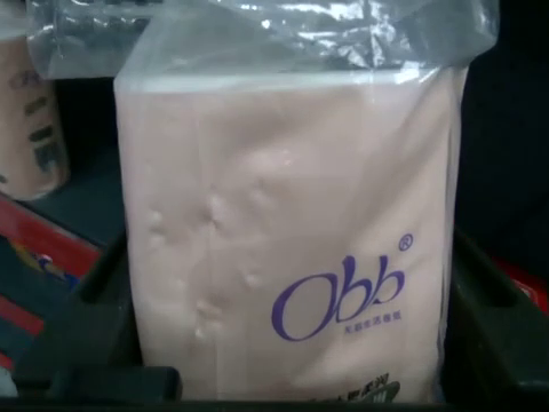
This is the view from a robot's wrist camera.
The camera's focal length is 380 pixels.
> What's the as-the-crow-flies distance from point (500, 171) to point (480, 102), in cm?
The segment joining point (500, 171) and point (480, 102) has a length of 10.4 centimetres.
> I need to know: is point (71, 224) nearer the camera than point (10, 28) is? True or false?
false
> Is point (480, 102) nearer than 20 centimetres to the camera or not? True or false?
false
> For this image, determine the depth of point (101, 156). Measure in cm.
The camera sees point (101, 156) at a depth of 44.3 centimetres.
> distance camera point (539, 210)
Measure in cm.
The range from the camera to point (539, 210) is 52.6 centimetres.
> depth from camera for point (7, 38)
Measure in cm.
The distance between the lens and point (7, 38) is 26.3 centimetres.
